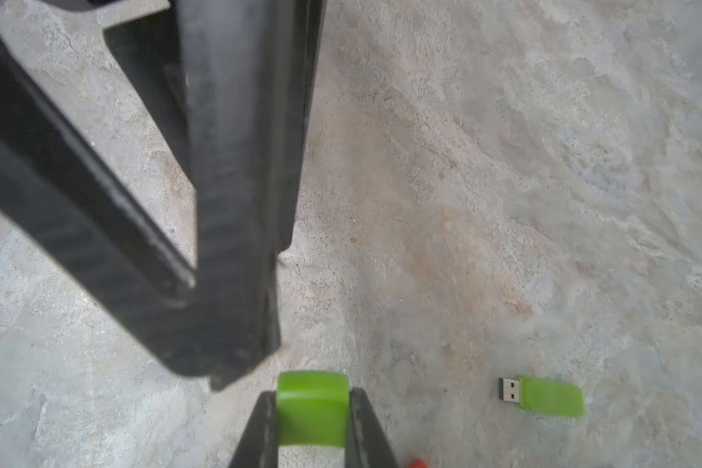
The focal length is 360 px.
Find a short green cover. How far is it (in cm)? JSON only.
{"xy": [312, 405], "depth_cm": 8.2}
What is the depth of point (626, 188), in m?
0.283
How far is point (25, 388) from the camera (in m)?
0.185
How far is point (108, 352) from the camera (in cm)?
19.5
